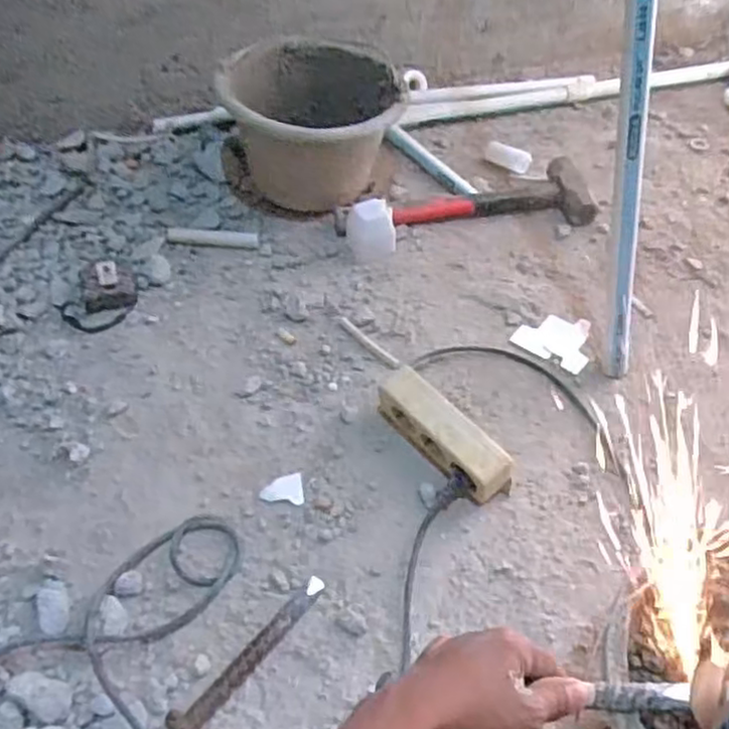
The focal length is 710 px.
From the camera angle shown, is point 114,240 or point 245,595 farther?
point 114,240

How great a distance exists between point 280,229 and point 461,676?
2.373ft

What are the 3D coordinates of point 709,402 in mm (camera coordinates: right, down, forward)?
(401, 44, 820)

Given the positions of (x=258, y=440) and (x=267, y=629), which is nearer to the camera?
(x=267, y=629)

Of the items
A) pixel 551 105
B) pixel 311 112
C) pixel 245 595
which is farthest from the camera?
pixel 551 105

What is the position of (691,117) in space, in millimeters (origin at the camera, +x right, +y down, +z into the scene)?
(559, -423, 1206)

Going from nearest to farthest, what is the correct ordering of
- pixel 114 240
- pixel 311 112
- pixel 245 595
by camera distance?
pixel 245 595
pixel 114 240
pixel 311 112

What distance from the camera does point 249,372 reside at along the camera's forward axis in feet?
2.706

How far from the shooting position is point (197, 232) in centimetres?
99.2

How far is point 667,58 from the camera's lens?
4.530 feet

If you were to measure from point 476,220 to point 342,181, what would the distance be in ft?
0.667

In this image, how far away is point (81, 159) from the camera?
1.079 metres

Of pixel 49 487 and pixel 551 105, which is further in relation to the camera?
pixel 551 105

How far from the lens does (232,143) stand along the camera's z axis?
1045 mm

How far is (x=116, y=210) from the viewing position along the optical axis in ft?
3.300

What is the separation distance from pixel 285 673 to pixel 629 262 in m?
0.533

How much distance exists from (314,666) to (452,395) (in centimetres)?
33.0

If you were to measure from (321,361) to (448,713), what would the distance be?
495 mm

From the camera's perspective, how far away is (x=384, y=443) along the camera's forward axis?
2.502 feet

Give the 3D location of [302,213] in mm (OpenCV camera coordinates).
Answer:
(-90, -218, 1021)

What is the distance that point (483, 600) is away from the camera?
0.653 metres

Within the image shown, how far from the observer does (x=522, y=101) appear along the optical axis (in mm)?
1239

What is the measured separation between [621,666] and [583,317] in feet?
1.642
